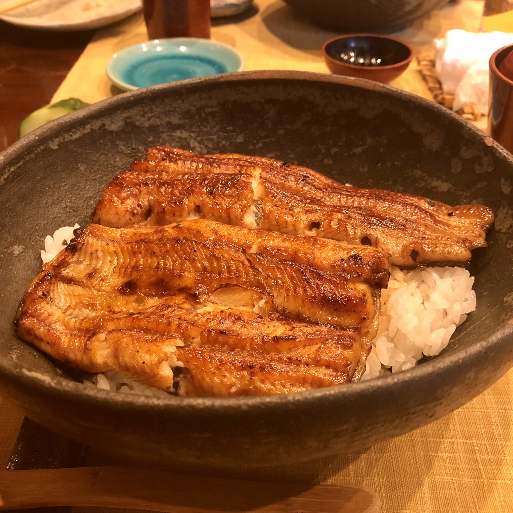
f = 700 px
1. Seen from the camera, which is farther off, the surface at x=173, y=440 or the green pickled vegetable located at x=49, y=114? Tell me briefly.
The green pickled vegetable located at x=49, y=114, by depth.
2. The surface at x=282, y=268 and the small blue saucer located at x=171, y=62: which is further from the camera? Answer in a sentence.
The small blue saucer located at x=171, y=62 is deeper.
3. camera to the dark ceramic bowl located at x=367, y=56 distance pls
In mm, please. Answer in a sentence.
The dark ceramic bowl located at x=367, y=56 sits about 473 mm away.
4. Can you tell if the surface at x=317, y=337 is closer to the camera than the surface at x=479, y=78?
yes
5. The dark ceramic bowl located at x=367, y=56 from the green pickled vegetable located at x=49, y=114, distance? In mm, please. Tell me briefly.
About 212 mm apart.
